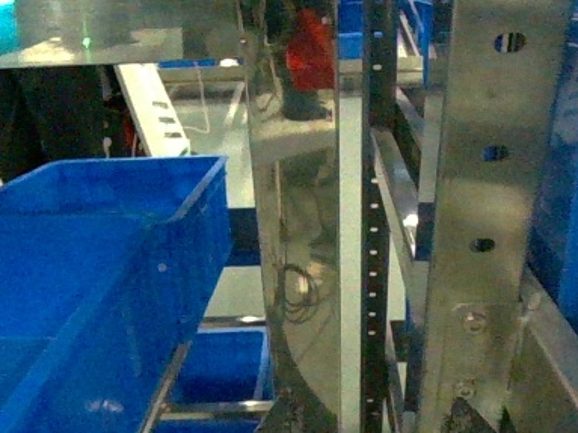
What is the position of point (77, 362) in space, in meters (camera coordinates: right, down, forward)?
(-0.153, 0.107, 0.435)

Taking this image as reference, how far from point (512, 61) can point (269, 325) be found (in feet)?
0.558

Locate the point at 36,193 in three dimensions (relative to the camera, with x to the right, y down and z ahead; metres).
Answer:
(-0.402, -0.035, 0.980)

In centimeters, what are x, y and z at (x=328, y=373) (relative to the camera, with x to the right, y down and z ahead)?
(2.1, 8.4, 31.7)

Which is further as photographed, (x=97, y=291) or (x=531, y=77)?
(x=97, y=291)

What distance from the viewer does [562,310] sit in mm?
338

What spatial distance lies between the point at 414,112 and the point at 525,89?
0.568 m

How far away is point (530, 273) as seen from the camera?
370 mm

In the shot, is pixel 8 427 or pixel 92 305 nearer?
pixel 8 427

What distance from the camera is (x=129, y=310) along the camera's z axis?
558 mm

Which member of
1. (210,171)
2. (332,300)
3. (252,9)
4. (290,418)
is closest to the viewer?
(290,418)

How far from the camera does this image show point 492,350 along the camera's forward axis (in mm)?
342

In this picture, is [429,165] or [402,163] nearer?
[429,165]

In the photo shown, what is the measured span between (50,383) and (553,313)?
31.4 cm

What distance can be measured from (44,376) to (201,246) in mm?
452

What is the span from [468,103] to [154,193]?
2.754 ft

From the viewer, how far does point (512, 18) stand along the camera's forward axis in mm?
254

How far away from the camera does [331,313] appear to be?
29.6 centimetres

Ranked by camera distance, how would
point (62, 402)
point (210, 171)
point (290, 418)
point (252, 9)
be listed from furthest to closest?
point (210, 171) > point (62, 402) > point (252, 9) > point (290, 418)

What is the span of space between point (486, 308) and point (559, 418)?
7.0 centimetres

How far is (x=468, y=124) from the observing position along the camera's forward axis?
27.8 cm

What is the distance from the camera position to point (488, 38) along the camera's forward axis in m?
0.259

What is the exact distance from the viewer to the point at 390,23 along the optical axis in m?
0.882
